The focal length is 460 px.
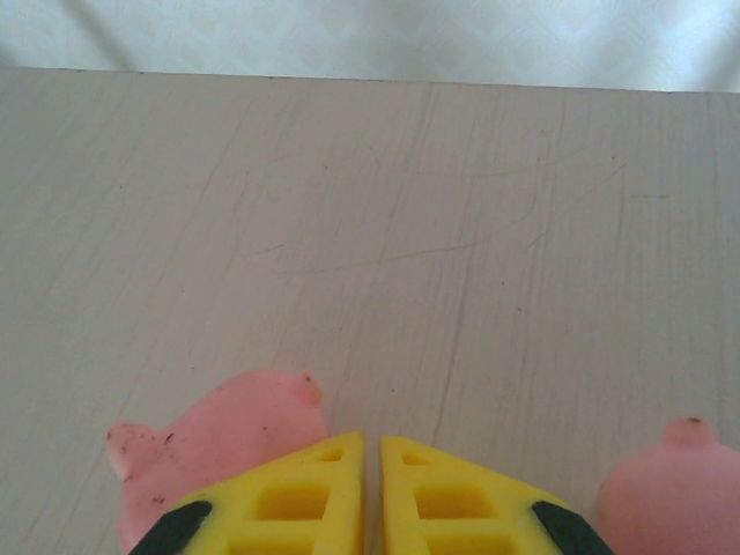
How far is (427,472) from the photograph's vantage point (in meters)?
0.07

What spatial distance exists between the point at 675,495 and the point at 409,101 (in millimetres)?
127

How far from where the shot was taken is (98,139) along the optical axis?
17.1 centimetres

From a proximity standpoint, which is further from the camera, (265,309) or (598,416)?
(265,309)

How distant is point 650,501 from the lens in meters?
0.07

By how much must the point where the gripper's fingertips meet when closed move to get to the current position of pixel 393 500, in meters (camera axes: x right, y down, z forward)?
(0.003, -0.005, -0.029)

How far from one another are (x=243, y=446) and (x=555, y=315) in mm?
78

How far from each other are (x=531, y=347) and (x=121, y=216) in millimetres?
133

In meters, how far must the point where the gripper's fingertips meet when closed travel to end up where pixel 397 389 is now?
0.02

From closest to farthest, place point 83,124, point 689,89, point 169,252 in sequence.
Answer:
point 169,252 < point 83,124 < point 689,89

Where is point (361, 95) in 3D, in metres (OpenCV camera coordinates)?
(-0.003, -0.063, 0.155)

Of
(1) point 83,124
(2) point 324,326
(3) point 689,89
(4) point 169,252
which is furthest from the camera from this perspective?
(3) point 689,89

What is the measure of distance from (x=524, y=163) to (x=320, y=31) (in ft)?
1.08

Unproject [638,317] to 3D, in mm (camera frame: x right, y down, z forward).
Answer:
(62, 8, 103)

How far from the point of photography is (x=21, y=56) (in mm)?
512

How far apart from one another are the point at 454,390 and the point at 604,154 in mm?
78

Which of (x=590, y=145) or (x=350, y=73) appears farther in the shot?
(x=350, y=73)

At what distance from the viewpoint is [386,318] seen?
11.5cm

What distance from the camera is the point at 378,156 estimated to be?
0.14 metres

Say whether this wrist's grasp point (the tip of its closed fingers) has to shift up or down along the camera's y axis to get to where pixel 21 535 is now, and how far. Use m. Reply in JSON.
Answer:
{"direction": "down", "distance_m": 0.024}

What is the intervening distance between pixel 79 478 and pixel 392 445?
0.08 meters

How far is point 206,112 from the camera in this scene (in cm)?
16.6

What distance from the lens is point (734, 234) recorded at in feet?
0.35

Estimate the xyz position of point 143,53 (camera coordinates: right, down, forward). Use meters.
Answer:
(-0.231, -0.233, 0.461)

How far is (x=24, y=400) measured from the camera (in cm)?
12.4

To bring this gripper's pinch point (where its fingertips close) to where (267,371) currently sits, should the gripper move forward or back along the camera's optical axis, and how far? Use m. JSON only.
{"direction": "forward", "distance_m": 0.021}

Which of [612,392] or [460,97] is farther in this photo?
[460,97]
